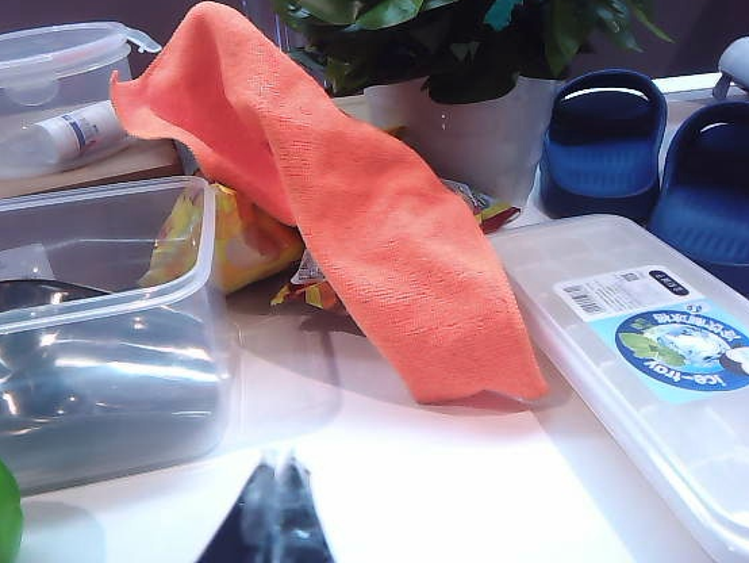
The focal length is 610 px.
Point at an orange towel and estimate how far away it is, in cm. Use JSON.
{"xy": [399, 245], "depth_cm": 33.0}
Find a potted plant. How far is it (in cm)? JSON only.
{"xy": [421, 2], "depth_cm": 31.7}
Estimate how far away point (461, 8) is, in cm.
35.2
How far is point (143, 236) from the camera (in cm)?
42.3
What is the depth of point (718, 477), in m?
0.23
